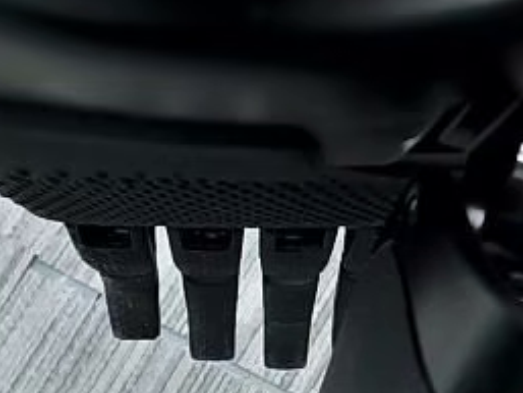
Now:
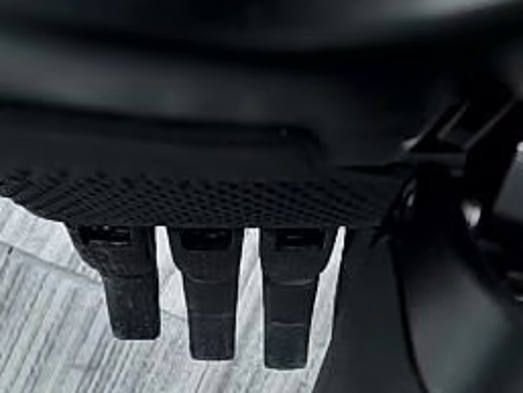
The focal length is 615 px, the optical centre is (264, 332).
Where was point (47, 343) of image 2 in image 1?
[124, 391]
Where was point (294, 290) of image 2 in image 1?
on the gripper
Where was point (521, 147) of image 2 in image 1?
on the gripper
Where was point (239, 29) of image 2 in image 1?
on the gripper
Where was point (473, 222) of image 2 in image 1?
on the gripper
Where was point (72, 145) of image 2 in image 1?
on the gripper
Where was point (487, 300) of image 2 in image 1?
on the gripper
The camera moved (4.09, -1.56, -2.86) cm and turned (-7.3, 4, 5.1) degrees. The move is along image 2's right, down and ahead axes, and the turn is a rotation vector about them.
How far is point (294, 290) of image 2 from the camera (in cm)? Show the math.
In image 1: it moves with the camera, so can't triangulate
Estimated depth ≈ 14.6 cm
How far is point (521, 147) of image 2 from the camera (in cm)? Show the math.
In image 1: it moves with the camera, so can't triangulate
Estimated depth ≈ 6.0 cm
